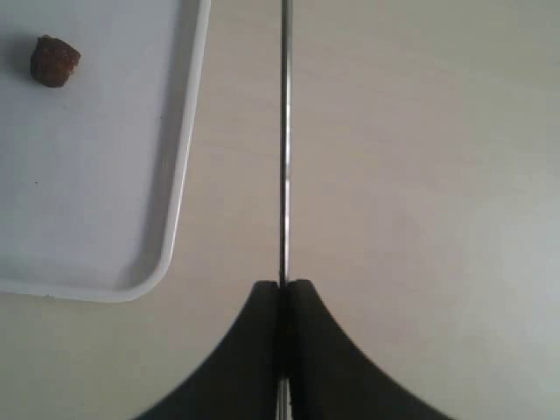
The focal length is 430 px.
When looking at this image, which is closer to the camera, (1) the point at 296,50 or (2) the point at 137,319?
(2) the point at 137,319

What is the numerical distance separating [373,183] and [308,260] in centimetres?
6.5

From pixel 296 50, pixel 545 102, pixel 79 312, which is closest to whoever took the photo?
pixel 79 312

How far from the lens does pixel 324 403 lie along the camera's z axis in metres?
0.064

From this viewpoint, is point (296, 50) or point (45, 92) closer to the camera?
point (45, 92)

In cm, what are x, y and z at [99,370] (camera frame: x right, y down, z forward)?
(-10.2, 10.1, 24.7)

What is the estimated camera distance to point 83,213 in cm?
24.9

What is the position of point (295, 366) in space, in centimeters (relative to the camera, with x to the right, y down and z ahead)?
(0.3, 3.7, 9.3)

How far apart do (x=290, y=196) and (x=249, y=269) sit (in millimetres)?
52

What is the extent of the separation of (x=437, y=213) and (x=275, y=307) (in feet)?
0.703

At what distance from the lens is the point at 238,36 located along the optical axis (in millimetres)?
267

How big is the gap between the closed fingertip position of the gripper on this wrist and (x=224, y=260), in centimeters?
14.6

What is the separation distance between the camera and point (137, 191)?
254 millimetres

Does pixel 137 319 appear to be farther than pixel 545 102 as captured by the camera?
No

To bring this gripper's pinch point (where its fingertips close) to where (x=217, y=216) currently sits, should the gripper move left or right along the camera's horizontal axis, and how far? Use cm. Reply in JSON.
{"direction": "left", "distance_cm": 3.9}

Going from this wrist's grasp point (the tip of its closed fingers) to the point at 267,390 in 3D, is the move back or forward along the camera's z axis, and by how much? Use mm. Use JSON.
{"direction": "back", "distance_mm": 51}

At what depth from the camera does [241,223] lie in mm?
264

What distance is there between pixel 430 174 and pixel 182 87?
0.167 m

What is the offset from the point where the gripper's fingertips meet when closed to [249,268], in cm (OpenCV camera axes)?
(-2.0, 1.3, 14.4)

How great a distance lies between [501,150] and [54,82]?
11.01 inches

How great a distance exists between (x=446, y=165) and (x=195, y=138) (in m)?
0.164

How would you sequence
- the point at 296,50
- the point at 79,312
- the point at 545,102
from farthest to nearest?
the point at 545,102 > the point at 296,50 > the point at 79,312

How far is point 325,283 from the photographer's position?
273 millimetres

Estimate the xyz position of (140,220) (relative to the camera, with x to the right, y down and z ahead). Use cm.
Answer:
(-8.1, 1.6, 25.3)

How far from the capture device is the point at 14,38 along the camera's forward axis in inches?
9.68

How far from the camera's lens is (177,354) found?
25.5cm

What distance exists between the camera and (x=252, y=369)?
7.5 centimetres
